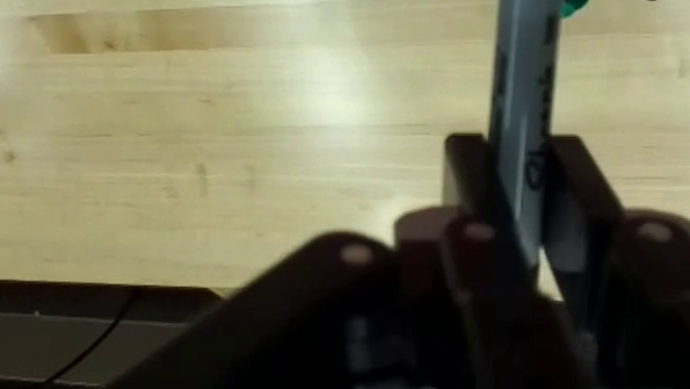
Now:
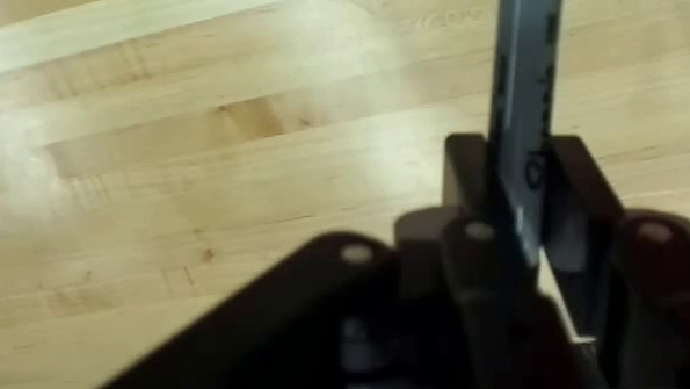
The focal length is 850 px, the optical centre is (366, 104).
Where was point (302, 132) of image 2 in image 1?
[105, 55]
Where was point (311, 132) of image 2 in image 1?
[114, 56]
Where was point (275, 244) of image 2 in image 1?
[75, 157]
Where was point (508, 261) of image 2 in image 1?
on the gripper
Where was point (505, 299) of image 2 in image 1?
on the gripper
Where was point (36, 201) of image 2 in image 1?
out of view
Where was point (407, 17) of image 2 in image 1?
out of view
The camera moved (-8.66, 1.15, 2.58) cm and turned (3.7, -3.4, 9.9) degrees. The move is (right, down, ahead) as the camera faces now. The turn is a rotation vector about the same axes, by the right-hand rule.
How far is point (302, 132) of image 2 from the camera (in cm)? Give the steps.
Same point in image 1: (105, 55)
Lens distortion: small
Without the rotation = (105, 55) rotated by (-3.7, 3.4, -9.9) degrees = (159, 151)
Disparity in x = 159 − 302 = -143 px
Pixels from centre = 159 − 366 = -207 px
Depth = (focal length × move right − pixels from centre × move ahead) ÷ disparity = (850 × (-8.66) − (-207) × 2.58) ÷ (-143) = (-7361 − (-534.06)) ÷ (-143) = -6826.94 ÷ (-143) = 47.7 cm
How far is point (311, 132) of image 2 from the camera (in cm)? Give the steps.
Same point in image 1: (114, 56)
Lens distortion: small
Without the rotation = (114, 56) rotated by (-3.7, 3.4, -9.9) degrees = (168, 150)
Disparity in x = 168 − 311 = -143 px
Pixels from centre = 168 − 366 = -198 px
Depth = (focal length × move right − pixels from centre × move ahead) ÷ disparity = (850 × (-8.66) − (-198) × 2.58) ÷ (-143) = (-7361 − (-510.84)) ÷ (-143) = -6850.16 ÷ (-143) = 47.9 cm
